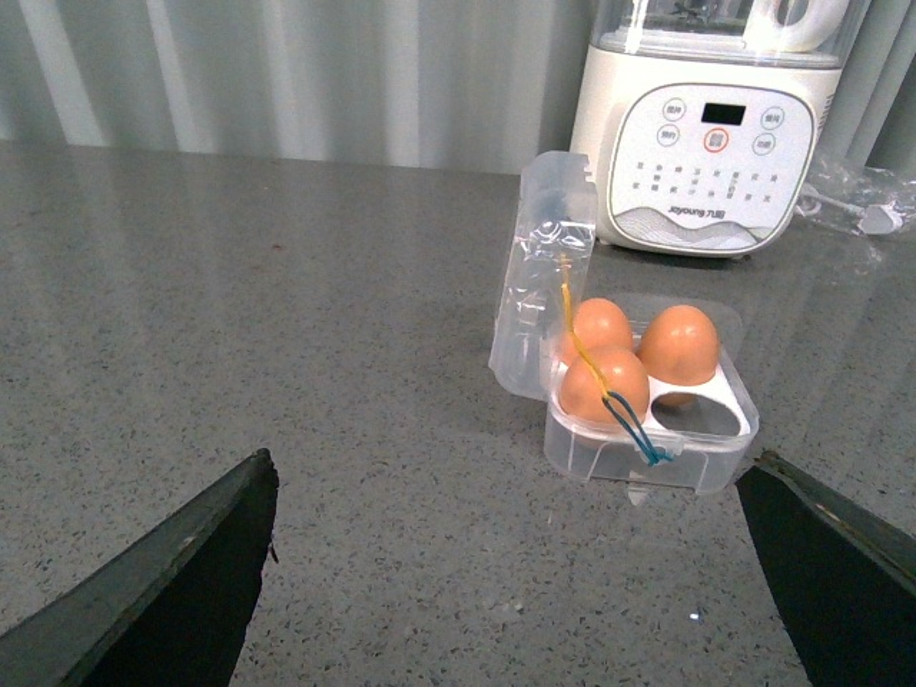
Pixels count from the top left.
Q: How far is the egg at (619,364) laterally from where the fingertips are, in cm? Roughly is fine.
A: right: 7
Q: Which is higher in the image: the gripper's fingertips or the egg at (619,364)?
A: the egg at (619,364)
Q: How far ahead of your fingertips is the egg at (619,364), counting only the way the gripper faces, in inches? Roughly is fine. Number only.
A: 6
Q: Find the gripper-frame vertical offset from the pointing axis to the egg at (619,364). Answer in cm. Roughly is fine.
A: down: 7
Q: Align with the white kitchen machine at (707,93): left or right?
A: right
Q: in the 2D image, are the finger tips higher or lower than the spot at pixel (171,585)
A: higher
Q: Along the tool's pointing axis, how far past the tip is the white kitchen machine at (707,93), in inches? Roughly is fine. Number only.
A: 16
